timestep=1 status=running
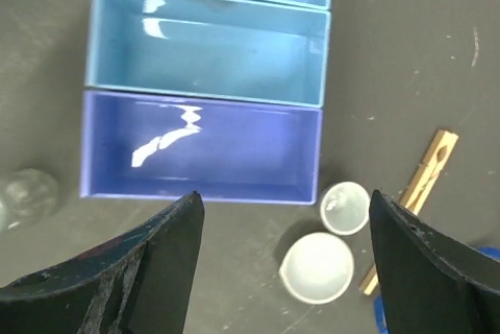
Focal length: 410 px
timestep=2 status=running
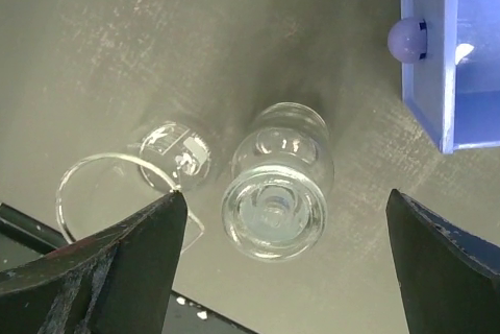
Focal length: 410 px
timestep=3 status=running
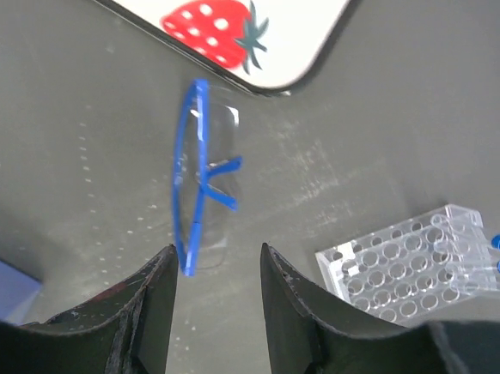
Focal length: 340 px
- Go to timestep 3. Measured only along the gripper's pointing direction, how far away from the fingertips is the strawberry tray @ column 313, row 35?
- 7.9 inches
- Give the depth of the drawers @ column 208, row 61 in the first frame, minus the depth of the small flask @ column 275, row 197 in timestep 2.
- 8.7 inches
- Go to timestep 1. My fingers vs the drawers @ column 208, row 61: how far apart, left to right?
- left 2.9 inches
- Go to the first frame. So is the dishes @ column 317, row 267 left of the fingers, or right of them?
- right
